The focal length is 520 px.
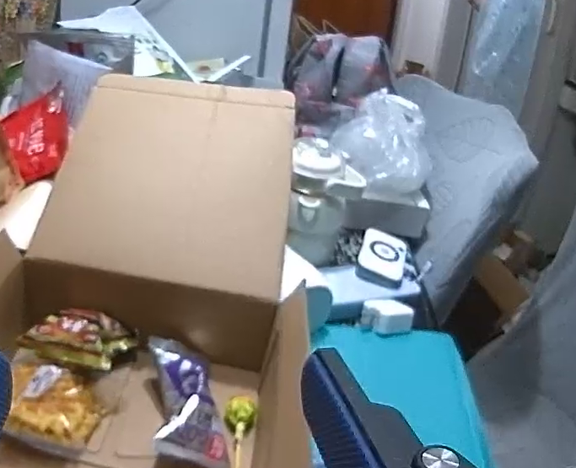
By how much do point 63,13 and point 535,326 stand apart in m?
1.161

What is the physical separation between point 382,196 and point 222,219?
34.9 cm

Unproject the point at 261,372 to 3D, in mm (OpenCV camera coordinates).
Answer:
(-22, 131, 482)

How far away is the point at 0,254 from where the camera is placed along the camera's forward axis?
15.22 inches

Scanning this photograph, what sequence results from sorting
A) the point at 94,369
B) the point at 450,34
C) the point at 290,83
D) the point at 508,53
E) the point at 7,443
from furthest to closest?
the point at 450,34
the point at 508,53
the point at 290,83
the point at 94,369
the point at 7,443

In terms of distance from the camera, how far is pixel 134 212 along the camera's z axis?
18.34 inches

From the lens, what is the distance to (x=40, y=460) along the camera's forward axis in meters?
0.342

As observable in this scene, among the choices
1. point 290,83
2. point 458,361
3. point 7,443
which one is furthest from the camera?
point 290,83

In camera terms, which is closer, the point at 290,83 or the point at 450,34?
the point at 290,83

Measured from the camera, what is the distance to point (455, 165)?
0.816m

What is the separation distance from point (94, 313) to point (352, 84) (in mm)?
552

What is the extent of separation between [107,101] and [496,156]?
553 millimetres

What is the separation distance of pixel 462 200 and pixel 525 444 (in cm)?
44.5

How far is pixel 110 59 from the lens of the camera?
2.107 ft

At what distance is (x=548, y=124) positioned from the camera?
1857 mm

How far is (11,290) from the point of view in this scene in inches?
15.88

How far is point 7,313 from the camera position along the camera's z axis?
15.82 inches

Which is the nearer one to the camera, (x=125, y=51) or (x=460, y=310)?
(x=125, y=51)

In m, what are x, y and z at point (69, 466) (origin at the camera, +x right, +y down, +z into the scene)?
(-0.159, 0.183, 0.347)

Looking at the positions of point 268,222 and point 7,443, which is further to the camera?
point 268,222

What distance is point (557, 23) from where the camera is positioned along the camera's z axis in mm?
1670

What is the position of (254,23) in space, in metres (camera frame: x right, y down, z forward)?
(-0.057, -0.449, 1.051)

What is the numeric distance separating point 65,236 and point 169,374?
0.158 m
